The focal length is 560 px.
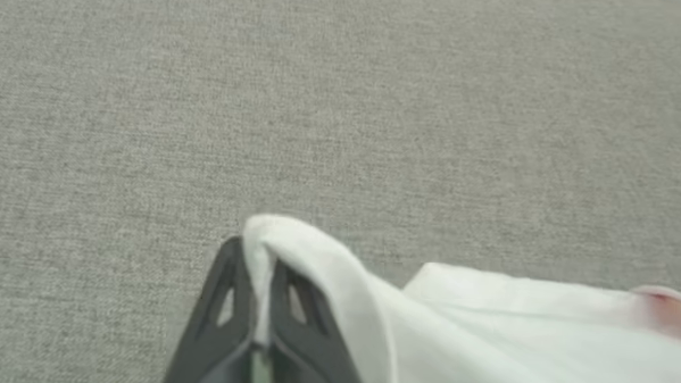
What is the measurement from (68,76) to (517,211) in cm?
16.2

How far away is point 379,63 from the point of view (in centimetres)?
23.5

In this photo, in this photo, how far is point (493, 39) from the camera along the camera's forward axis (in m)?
0.272

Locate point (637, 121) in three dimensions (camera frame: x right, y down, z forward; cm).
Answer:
(11.7, -2.8, 24.6)

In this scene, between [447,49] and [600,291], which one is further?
[447,49]

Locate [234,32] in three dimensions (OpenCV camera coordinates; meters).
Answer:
(-0.044, -0.067, 0.230)

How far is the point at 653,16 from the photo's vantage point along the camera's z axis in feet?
1.121

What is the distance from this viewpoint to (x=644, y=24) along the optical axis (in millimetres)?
327

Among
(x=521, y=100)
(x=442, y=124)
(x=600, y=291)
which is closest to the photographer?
(x=600, y=291)

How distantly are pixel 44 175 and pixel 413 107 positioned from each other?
0.135 m

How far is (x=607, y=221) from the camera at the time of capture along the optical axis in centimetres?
19.9

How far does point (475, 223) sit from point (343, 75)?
0.262ft

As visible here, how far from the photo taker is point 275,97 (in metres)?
0.206

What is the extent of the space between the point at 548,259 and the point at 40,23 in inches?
8.09

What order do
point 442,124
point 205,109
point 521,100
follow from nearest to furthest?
point 205,109
point 442,124
point 521,100

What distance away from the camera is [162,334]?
0.439 ft

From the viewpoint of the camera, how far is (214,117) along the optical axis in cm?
19.0

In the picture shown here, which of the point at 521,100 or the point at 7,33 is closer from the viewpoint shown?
the point at 7,33

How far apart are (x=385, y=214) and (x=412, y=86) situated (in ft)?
0.233

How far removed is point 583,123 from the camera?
236mm

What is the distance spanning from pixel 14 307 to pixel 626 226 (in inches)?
7.48

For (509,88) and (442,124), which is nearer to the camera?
(442,124)

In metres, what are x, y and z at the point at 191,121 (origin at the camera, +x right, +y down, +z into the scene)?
(-0.051, -0.025, 0.187)
